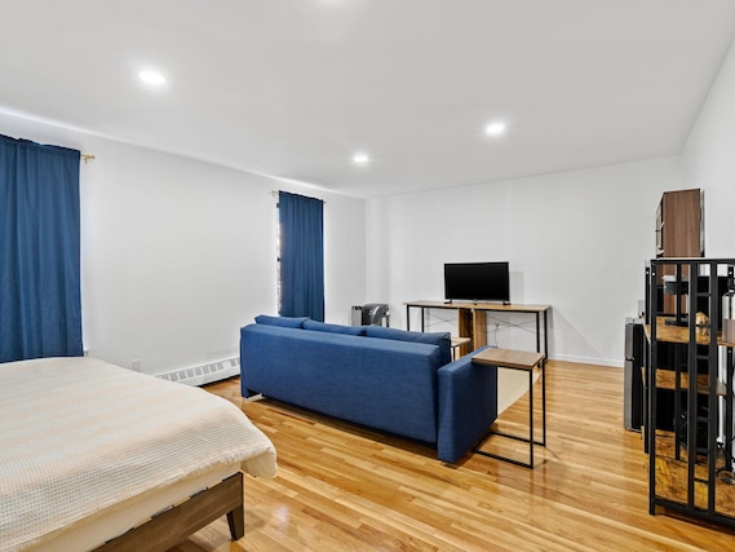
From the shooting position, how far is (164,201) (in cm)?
409

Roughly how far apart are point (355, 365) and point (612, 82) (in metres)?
2.58

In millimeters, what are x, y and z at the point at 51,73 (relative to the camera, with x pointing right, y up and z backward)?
(-1958, 1254, -2410)

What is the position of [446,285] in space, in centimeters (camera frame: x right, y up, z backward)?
(119, -14, -598)

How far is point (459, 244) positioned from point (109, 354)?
470cm

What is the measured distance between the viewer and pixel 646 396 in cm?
260

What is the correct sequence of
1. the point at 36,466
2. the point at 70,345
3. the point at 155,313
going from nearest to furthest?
the point at 36,466
the point at 70,345
the point at 155,313

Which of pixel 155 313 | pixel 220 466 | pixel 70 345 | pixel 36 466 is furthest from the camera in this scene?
pixel 155 313

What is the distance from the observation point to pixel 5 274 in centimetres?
299

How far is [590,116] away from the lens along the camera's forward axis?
3.24 meters

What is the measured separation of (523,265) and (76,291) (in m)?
5.18

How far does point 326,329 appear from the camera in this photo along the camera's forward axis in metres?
3.33

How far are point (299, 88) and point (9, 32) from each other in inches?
59.8

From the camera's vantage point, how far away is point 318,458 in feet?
8.69

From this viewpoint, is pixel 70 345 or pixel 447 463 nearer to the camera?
pixel 447 463

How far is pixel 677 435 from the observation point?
2.25m

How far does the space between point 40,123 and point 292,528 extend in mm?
3684

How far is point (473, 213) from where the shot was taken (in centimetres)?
593

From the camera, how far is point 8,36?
2.02m

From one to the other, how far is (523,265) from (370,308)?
2374 mm

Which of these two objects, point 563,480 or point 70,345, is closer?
point 563,480

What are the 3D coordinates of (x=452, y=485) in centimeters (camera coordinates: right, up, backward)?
(49, -121, -229)

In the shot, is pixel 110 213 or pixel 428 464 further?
pixel 110 213
